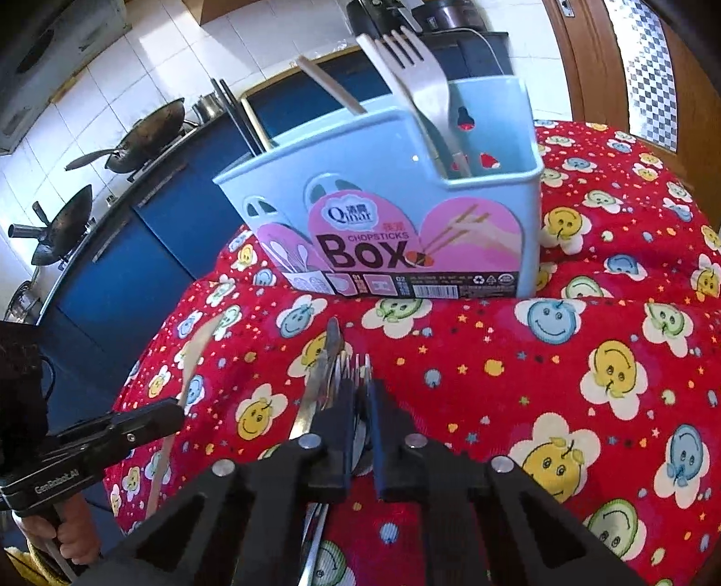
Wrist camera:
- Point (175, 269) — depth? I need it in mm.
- 633 mm
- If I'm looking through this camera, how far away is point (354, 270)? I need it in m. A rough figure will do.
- 0.17 m
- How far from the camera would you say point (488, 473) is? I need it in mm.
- 60 mm
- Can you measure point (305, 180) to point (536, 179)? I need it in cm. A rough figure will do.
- 11 cm
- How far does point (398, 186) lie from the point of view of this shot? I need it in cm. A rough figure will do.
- 12 cm
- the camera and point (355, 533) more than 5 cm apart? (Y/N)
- Y
